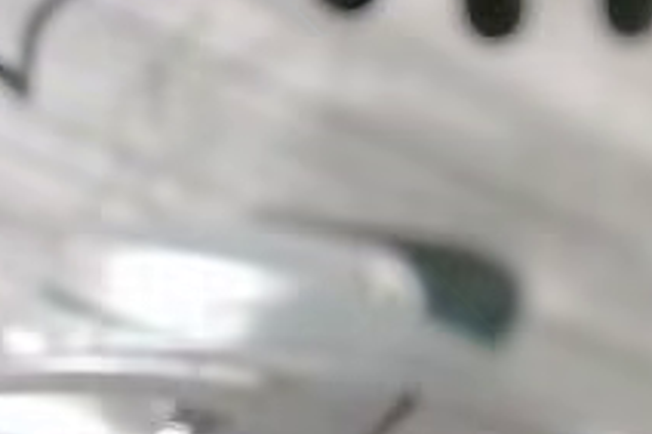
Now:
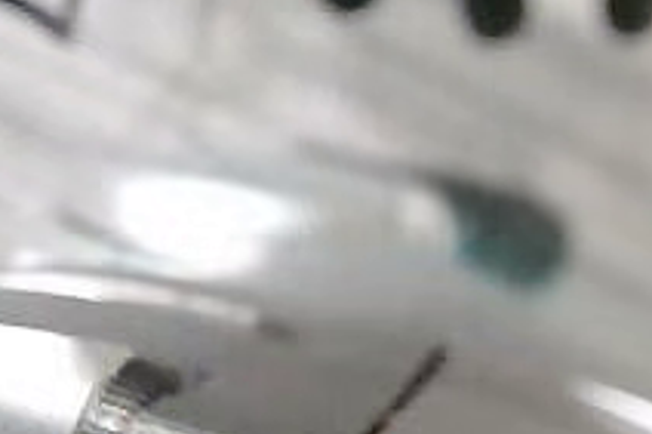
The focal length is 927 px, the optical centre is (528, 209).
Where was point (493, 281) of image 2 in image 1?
[461, 338]
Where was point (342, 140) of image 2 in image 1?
[300, 206]
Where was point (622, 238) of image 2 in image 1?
[576, 291]
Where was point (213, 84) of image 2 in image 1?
[167, 156]
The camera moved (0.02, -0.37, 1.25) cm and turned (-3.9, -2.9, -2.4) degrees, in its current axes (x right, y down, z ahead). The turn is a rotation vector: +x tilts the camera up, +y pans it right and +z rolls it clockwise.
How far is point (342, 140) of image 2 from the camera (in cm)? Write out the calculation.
Match in image 1: (300, 206)
Lens distortion: small
With the camera's turn undone = (300, 206) rotated by (3.9, 2.9, 2.4) degrees = (350, 135)
Shift in x = 350 − 342 = 8 px, too small to triangulate
Depth ≈ 51.9 cm
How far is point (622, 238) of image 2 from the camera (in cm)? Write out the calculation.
Match in image 1: (576, 291)
Lens distortion: small
With the camera's turn undone = (576, 291) rotated by (3.9, 2.9, 2.4) degrees = (621, 231)
Shift in y = 231 − 238 = -7 px, too small to triangulate
Depth ≈ 56.4 cm
